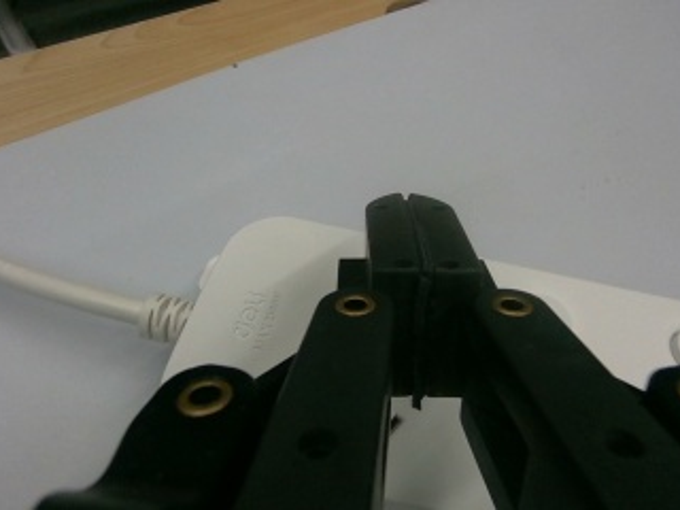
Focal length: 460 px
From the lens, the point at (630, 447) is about 5.0 cm away.
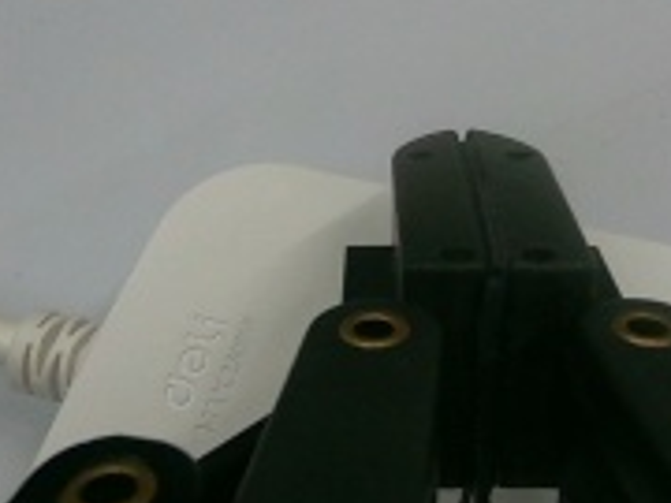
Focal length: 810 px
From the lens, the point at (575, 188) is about 15.5 cm away.
